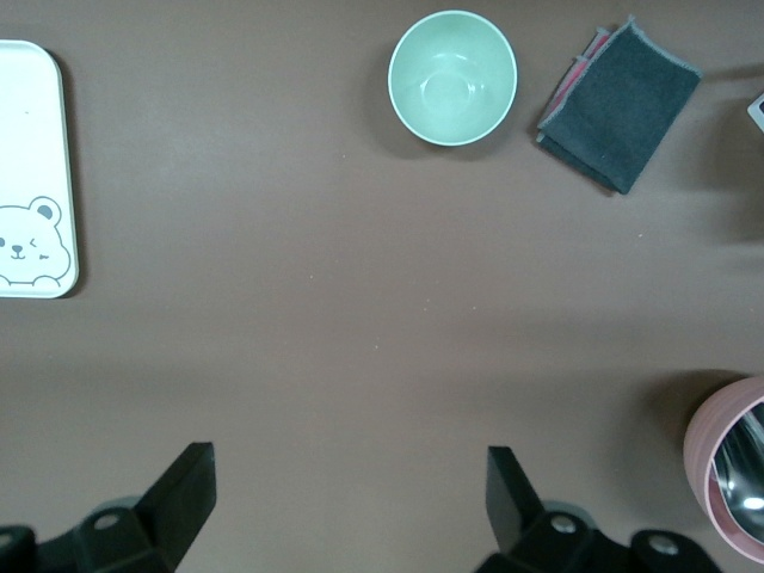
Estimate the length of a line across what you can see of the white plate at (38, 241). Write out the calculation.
Real size ~ 26.3 cm
Edges: (38, 47), (38, 296)
Size in pixels = 296 - 47 = 249 px
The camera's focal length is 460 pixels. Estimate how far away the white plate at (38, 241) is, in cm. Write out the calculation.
Depth = focal length * real size / size in pixels = 460 * 26.3 / 249 = 48.6 cm
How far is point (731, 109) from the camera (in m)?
0.479
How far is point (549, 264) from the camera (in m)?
0.507
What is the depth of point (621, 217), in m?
0.498
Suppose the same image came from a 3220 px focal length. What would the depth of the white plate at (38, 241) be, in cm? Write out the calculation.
Depth = focal length * real size / size in pixels = 3220 * 26.3 / 249 = 340.1 cm
